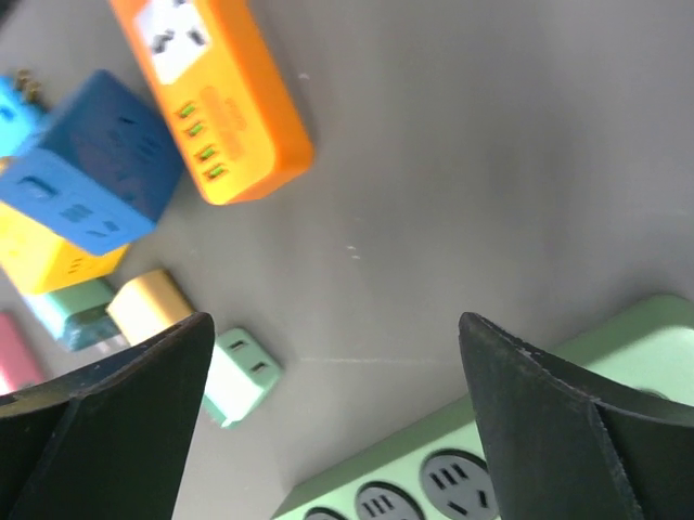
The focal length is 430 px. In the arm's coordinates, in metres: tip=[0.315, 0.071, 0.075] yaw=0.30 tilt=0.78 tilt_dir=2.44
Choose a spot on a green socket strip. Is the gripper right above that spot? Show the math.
Green socket strip: at (642, 349)
Where the gripper would land: (399, 279)
Offset right in the image ≈ 0.095 m
Offset up in the image ≈ -0.004 m
Image right, in the arm's axes = (cos(yaw), sin(yaw)) = (cos(0.30), sin(0.30)) = (0.955, 0.296)
Image up, in the arm's axes = (-sin(yaw), cos(yaw)) = (-0.296, 0.955)
Move = offset right × image right + offset up × image up = 0.095 × (0.955, 0.296) + (-0.004) × (-0.296, 0.955) = (0.092, 0.024) m
New position = tip + move = (0.315, 0.071) + (0.092, 0.024) = (0.407, 0.095) m
Length of the move = √(0.092² + 0.024²) = 0.095 m
Lined up (within 0.02 m)? 0.095 ≥ 0.02, so no
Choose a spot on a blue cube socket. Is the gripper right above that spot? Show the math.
Blue cube socket: at (94, 176)
Where the gripper would land: (399, 279)
Offset right in the image ≈ -0.118 m
Offset up in the image ≈ 0.048 m
Image right, in the arm's axes = (cos(yaw), sin(yaw)) = (cos(0.30), sin(0.30)) = (0.955, 0.296)
Image up, in the arm's axes = (-sin(yaw), cos(yaw)) = (-0.296, 0.955)
Move = offset right × image right + offset up × image up = -0.118 × (0.955, 0.296) + 0.048 × (-0.296, 0.955) = (-0.127, 0.011) m
New position = tip + move = (0.315, 0.071) + (-0.127, 0.011) = (0.188, 0.082) m
Length of the move = √((-0.127)² + 0.011²) = 0.127 m
Lined up (within 0.02 m)? 0.127 ≥ 0.02, so no
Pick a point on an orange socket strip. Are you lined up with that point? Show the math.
Orange socket strip: at (201, 51)
Where the gripper would land: (399, 279)
Offset right in the image ≈ -0.082 m
Offset up in the image ≈ 0.101 m
Image right, in the arm's axes = (cos(yaw), sin(yaw)) = (cos(0.30), sin(0.30)) = (0.955, 0.296)
Image up, in the arm's axes = (-sin(yaw), cos(yaw)) = (-0.296, 0.955)
Move = offset right × image right + offset up × image up = -0.082 × (0.955, 0.296) + 0.101 × (-0.296, 0.955) = (-0.108, 0.072) m
New position = tip + move = (0.315, 0.071) + (-0.108, 0.072) = (0.207, 0.143) m
Length of the move = √((-0.108)² + 0.072²) = 0.130 m
Lined up (within 0.02 m)? 0.130 ≥ 0.02, so no
